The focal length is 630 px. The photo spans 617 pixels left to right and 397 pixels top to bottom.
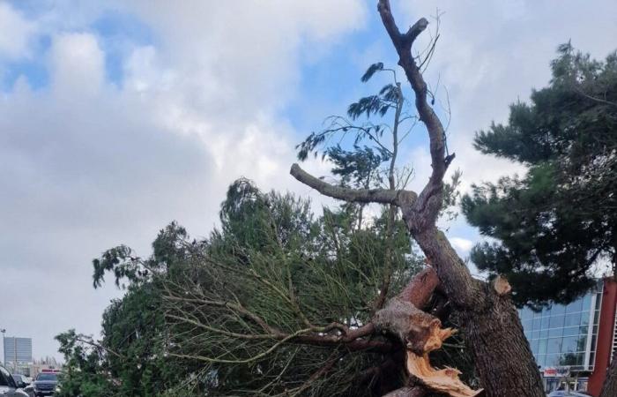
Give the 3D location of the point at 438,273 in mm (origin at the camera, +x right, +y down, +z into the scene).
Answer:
(1137, 659, 5539)

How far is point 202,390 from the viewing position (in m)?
6.40

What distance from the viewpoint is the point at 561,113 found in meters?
8.87

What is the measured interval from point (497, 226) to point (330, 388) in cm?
418

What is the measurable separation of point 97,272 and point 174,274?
50.3 inches

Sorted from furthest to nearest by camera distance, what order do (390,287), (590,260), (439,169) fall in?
(590,260), (390,287), (439,169)

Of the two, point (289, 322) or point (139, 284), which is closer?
point (289, 322)

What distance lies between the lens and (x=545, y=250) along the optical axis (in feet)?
31.3

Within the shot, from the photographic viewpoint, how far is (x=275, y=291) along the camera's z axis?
6098 millimetres

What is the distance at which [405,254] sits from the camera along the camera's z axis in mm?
7008

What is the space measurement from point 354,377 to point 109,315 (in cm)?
319

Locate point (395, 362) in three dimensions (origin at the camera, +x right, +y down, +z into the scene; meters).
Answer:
(0.87, 1.63, 6.32)

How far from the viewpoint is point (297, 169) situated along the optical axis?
24.2 ft

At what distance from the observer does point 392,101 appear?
9.27m

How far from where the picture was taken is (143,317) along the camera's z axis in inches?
279

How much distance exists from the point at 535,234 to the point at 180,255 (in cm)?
511

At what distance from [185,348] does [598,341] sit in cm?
2403

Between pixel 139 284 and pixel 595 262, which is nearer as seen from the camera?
pixel 139 284

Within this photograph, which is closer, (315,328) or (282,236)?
(315,328)

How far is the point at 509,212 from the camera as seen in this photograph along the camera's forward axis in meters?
9.01

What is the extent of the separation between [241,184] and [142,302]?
6.32ft

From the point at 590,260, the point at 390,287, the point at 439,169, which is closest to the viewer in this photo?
the point at 439,169

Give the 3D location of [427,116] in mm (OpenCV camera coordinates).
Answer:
(974, -670, 5203)
